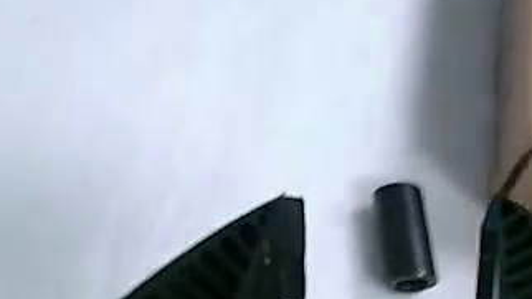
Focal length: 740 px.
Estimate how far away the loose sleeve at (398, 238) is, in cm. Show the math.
Actual span ≈ 1.6 cm
Edges: (381, 241), (428, 233)
Span in the image = √((428 − 381)² + (241 − 233)²) = 48 px
Distance from the camera = focal length × actual span ÷ span in the image = 740 × 1.6 ÷ 48 = 24.7 cm
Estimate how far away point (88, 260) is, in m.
0.250
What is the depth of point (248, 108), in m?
0.292
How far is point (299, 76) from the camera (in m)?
0.304
